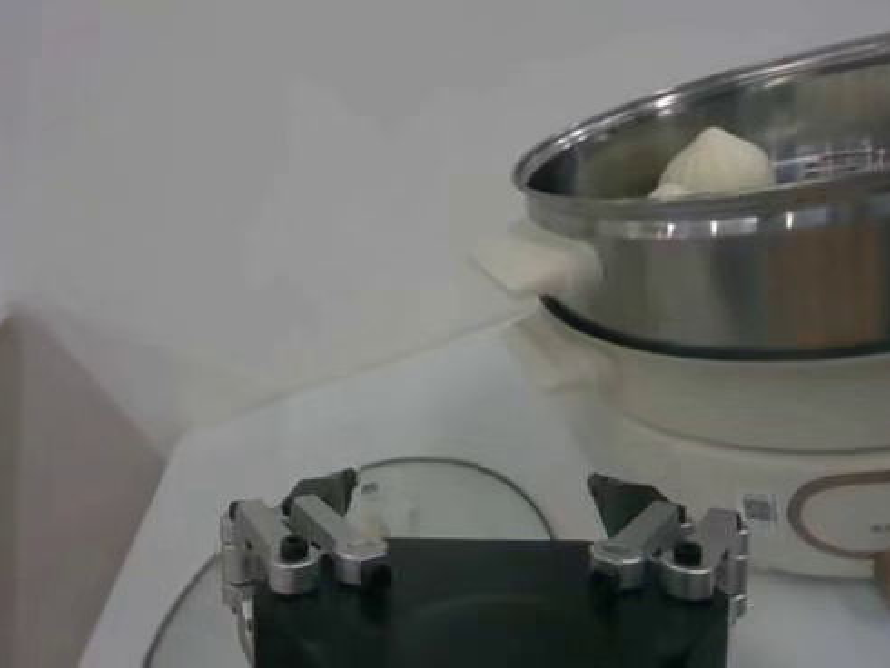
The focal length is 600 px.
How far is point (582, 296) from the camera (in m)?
0.308
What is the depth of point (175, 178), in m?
0.572
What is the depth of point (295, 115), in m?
0.566
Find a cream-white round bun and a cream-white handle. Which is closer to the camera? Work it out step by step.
Cream-white round bun: at (721, 164), depth ≈ 38.1 cm
Cream-white handle: at (540, 264), depth ≈ 29.6 cm
Comparison: 29.6 < 38.1
Closer: cream-white handle
